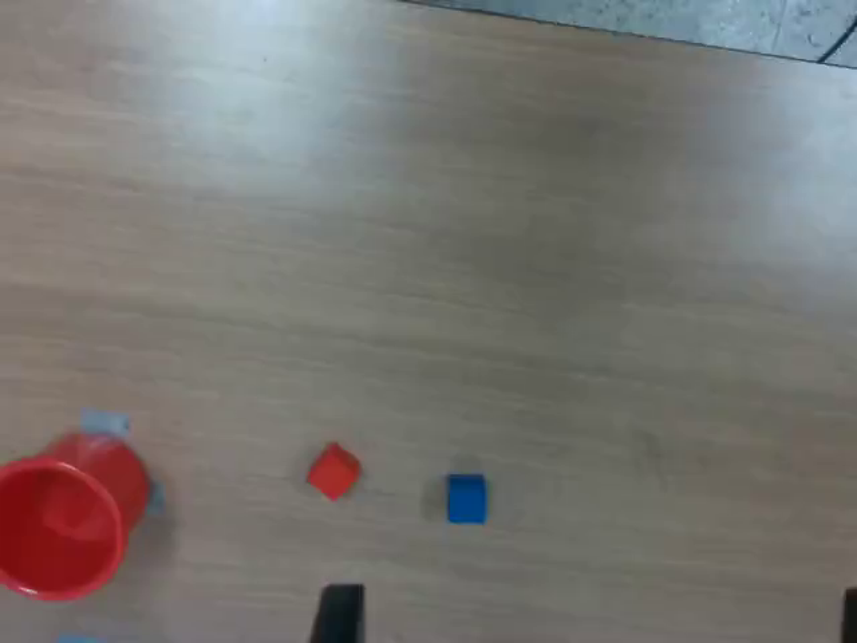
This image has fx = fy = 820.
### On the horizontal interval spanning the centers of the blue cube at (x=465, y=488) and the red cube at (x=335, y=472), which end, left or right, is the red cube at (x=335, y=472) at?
left

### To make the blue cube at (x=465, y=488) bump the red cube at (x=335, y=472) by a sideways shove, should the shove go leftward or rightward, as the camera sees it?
leftward

